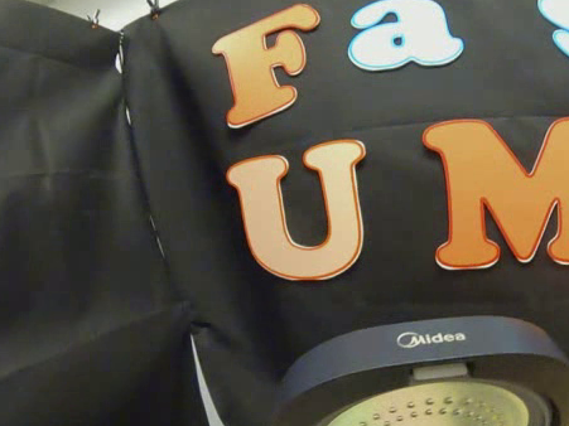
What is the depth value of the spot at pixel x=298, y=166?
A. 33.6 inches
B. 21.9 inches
A
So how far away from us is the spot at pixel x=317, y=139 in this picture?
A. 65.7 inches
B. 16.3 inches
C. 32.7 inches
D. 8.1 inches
C
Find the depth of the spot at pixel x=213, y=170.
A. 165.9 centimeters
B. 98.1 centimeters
B
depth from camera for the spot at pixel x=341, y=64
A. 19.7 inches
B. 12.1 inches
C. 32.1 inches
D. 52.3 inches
C
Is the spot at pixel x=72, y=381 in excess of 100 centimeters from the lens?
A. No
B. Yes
A
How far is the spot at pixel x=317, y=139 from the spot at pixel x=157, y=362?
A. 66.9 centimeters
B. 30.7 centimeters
A
